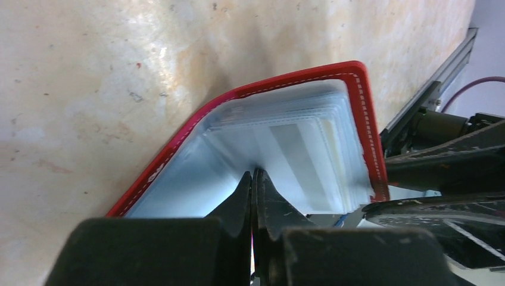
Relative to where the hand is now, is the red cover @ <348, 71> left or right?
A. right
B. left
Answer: A
